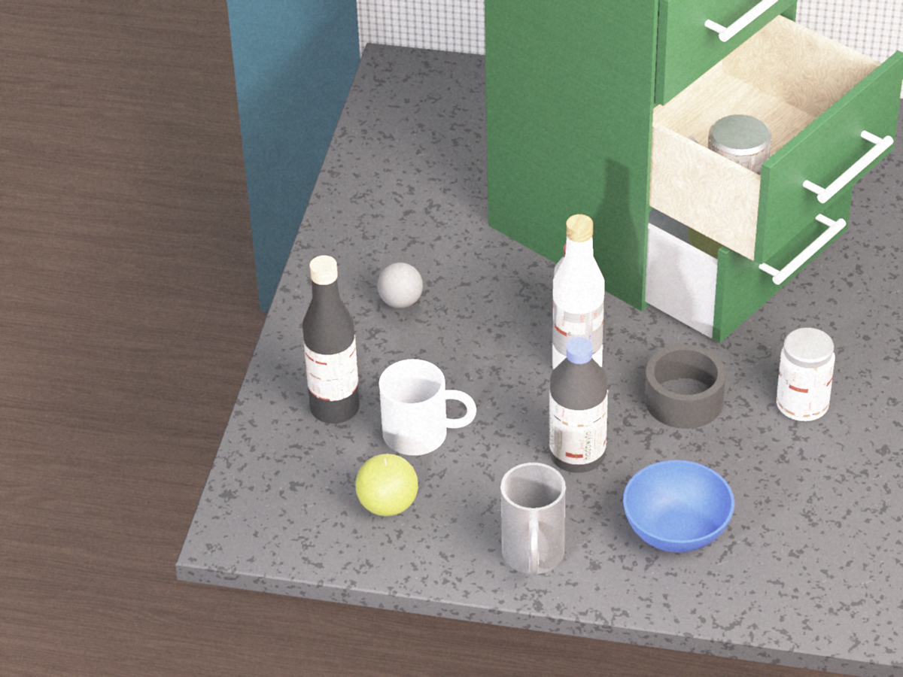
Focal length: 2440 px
Prompt: Work out how far the ball at (399, 285) is from the point at (208, 189).
A. 1.5 ft
B. 0.8 ft
C. 2.7 ft
D. 5.1 ft
Response: D.

Prompt: what is distance between the jar at (805, 374) and the mug at (533, 517)
A. 0.6 ft
B. 0.9 ft
C. 1.3 ft
D. 0.4 ft
Response: C.

Prompt: What is the depth value of the ball at (399, 285)?
A. 4.8 ft
B. 6.9 ft
C. 9.9 ft
Response: C.

Prompt: Give the depth of the mug at (533, 517) relative to the camera.
A. 1.1 ft
B. 8.8 ft
C. 2.2 ft
D. 4.4 ft
Response: B.

Prompt: When you look at this photo, can you tell me which of the two, the jar at (805, 374) or the point at (208, 189), is positioned farther away from the camera that took it?
A. the jar at (805, 374)
B. the point at (208, 189)
Response: B.

Prompt: Is it more than 4 ft from the camera to the point at (688, 272)?
A. No
B. Yes
Response: B.

